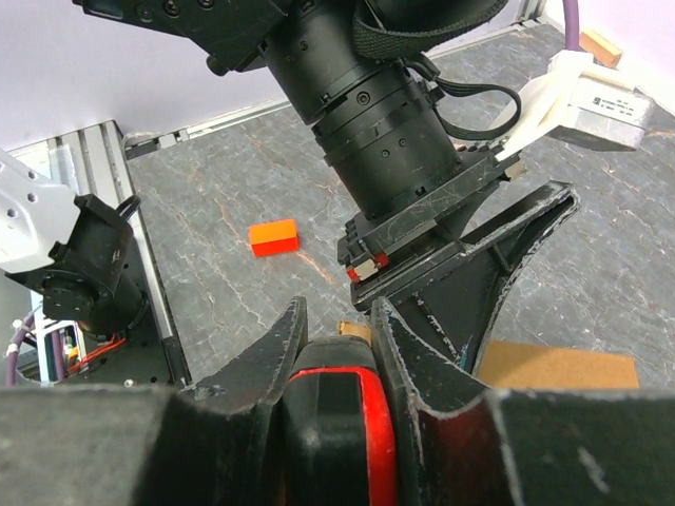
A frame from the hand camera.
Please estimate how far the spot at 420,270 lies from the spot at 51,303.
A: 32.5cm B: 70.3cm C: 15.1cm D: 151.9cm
A
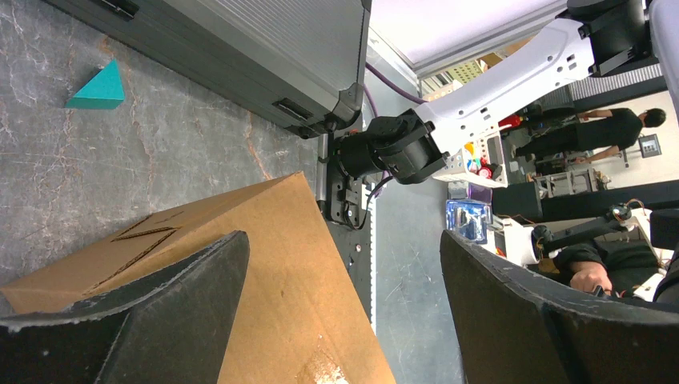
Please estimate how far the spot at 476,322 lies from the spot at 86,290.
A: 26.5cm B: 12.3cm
B
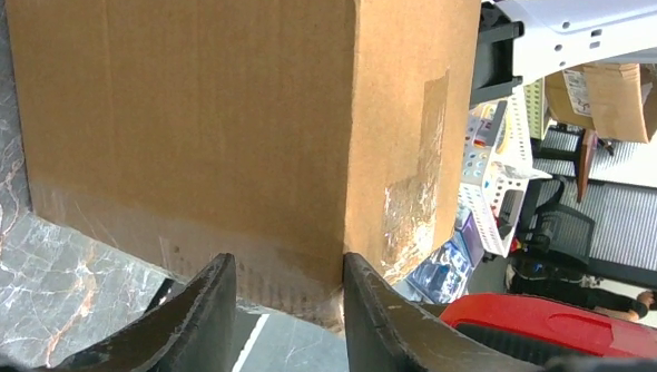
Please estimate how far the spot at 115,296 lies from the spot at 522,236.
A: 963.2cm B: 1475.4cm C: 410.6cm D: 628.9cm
C
